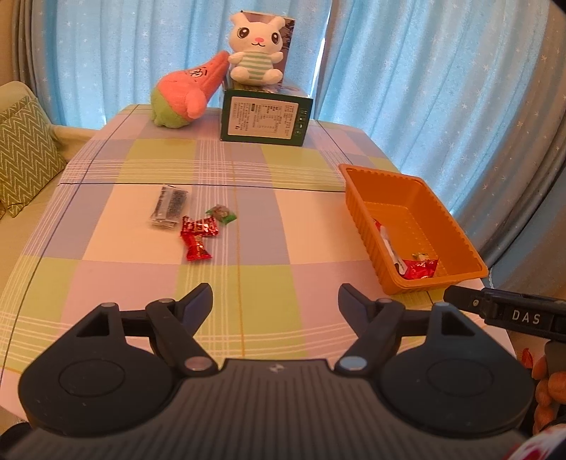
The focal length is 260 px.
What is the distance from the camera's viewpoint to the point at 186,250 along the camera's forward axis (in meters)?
0.343

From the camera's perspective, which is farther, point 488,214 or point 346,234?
point 488,214

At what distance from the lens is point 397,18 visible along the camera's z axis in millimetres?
594

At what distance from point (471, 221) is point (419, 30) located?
95.5 cm

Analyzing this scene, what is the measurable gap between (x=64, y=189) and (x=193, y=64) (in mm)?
682

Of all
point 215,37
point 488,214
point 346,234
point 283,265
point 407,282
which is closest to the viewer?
point 407,282

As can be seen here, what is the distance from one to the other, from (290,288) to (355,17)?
855 mm

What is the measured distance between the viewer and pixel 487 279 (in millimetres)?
1022

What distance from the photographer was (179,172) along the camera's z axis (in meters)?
0.465

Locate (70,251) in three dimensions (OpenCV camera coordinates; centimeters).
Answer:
(-29.1, 3.8, 29.2)

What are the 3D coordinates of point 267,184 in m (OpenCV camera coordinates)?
(-0.016, -0.074, 0.489)

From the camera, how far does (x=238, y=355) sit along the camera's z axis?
0.255 m

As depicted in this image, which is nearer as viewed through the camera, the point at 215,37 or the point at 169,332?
the point at 169,332

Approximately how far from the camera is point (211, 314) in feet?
0.931

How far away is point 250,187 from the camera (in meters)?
0.471

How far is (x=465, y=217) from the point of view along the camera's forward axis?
1.100m

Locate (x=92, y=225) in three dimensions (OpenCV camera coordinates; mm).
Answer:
(-280, 2, 333)

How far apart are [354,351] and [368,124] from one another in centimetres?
96.0

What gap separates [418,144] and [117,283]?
1.058 meters

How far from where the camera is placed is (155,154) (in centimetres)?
49.3

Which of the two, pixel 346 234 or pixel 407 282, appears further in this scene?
pixel 346 234

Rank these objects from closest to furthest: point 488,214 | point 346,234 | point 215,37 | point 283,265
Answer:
point 283,265 < point 346,234 < point 215,37 < point 488,214

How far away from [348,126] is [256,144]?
1.343 feet
